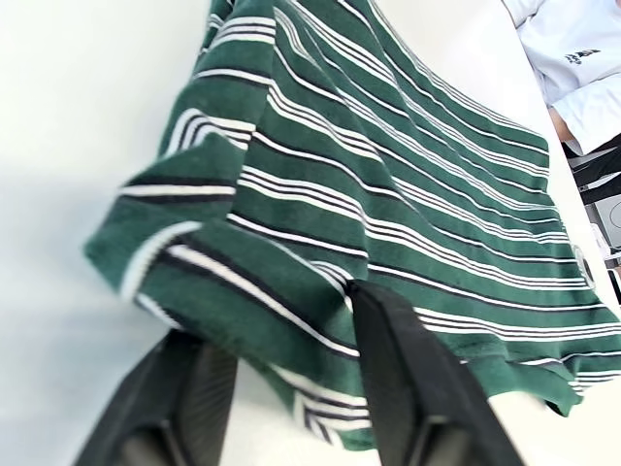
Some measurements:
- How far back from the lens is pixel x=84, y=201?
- 90 mm
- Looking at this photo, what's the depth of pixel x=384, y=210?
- 151 mm
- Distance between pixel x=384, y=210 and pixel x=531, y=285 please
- 159 mm
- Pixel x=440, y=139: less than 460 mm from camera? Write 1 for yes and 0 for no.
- 1
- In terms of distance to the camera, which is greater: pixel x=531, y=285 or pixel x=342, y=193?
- pixel x=531, y=285
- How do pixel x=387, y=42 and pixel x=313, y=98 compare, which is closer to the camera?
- pixel x=313, y=98
